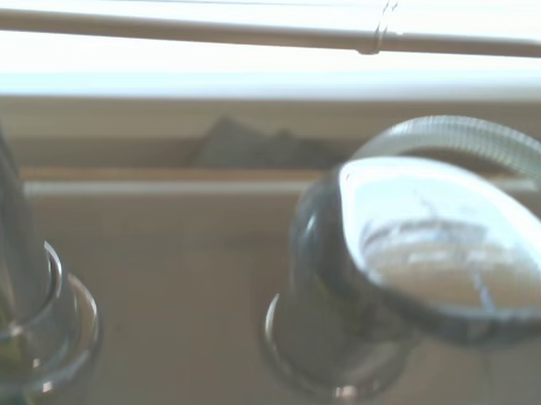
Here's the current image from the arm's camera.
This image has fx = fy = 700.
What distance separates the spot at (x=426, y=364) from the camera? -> approximately 45.3 centimeters
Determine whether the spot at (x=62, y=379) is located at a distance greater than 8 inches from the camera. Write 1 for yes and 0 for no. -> 1
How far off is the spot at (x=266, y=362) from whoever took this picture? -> approximately 43.5 centimeters
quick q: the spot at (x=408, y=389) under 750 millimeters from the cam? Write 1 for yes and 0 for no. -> 1
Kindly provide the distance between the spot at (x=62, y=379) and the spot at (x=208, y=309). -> approximately 9.7 centimeters
